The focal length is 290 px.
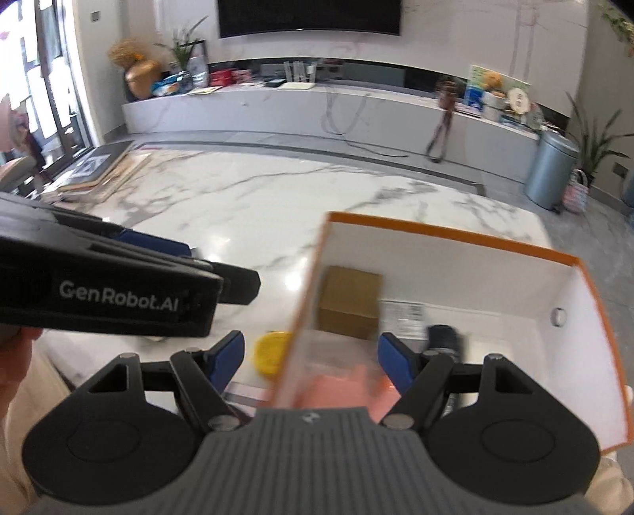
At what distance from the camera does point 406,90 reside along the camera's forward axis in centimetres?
154.1

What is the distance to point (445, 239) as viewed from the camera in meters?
0.262

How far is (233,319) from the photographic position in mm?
327

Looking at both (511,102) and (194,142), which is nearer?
(511,102)

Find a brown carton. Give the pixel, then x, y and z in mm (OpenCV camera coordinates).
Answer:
[348, 302], at (35, 34, 285)

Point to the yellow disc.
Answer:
[272,353]

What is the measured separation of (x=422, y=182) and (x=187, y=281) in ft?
1.813

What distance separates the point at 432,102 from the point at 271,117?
98.3cm

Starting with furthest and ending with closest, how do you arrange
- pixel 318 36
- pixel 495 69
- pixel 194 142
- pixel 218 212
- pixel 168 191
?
1. pixel 194 142
2. pixel 318 36
3. pixel 495 69
4. pixel 168 191
5. pixel 218 212

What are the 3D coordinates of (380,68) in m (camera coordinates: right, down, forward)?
(0.421, -1.219, 1.499)

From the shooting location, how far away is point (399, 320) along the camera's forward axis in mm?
267

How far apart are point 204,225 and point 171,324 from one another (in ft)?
1.327

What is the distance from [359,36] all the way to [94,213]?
5.544 ft

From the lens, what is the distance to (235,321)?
326 millimetres

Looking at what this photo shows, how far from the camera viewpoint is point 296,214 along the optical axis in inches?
18.29

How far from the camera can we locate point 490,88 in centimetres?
124.8

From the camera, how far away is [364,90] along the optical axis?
1.519 metres

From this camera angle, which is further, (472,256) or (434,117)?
(434,117)

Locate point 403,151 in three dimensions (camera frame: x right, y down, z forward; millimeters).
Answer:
(526, -661, 1569)
